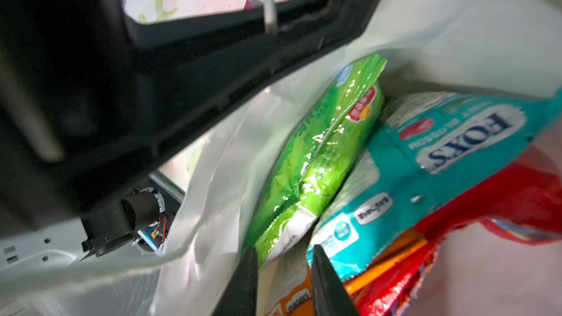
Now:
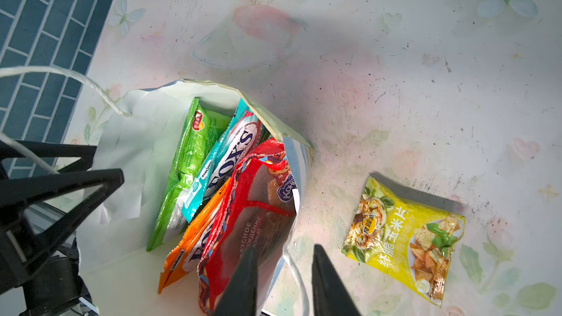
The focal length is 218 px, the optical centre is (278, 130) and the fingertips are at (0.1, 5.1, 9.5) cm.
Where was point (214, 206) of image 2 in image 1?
[379, 277]
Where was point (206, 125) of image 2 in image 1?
[373, 114]
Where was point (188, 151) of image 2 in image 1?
[325, 153]
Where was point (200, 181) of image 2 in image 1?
[355, 225]
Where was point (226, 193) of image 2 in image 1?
[410, 269]
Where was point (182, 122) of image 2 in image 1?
[319, 93]
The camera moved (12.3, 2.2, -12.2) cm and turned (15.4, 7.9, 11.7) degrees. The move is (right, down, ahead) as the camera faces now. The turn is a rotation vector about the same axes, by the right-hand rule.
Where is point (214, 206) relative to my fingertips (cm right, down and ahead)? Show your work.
Match in image 1: (379, 277)
Lens distortion: small
Corrected for the turn = (379, 277) rotated by (-15.4, -7.9, -11.7) degrees = (402, 340)
Shift in x = 402 - 214 = 188 px
Pixels from centre = 402 - 278 = 124 px
Depth = (focal length * move right - pixels from centre * move ahead) / shift = (218 * 12.3 - 124 * (-12.2)) / 188 = (2681.4 - (-1512.8)) / 188 = 4194.2 / 188 = 22.3 cm
Right of the camera ≈ -6.6 cm
Down from the camera ≈ 7.3 cm
Offset = (right, down, depth) - fingertips = (-6.6, 7.3, 22.3) - (0.1, 5.1, 9.5) = (-6.7, 2.2, 12.8) cm
Is that point where the fingertips would close? no
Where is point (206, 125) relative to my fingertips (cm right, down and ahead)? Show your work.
Match in image 1: (373, 114)
Lens distortion: small
Corrected for the turn = (373, 114) rotated by (-15.4, -7.9, -11.7) degrees = (340, 157)
Shift in x = 340 - 206 = 134 px
Pixels from centre = 340 - 278 = 62 px
Depth = (focal length * move right - pixels from centre * move ahead) / shift = (218 * 12.3 - 62 * (-12.2)) / 134 = (2681.4 - (-756.4)) / 134 = 3437.8 / 134 = 25.7 cm
Right of the camera = (x - centre x) * depth / focal length = (206 - 278) * 25.7 / 218 = -8.5 cm
Down from the camera = (y - centre y) * depth / focal length = (125 - 130) * 25.7 / 218 = -0.6 cm
Offset = (right, down, depth) - fingertips = (-8.5, -0.6, 25.7) - (0.1, 5.1, 9.5) = (-8.6, -5.7, 16.2) cm
Is that point where the fingertips would close? no
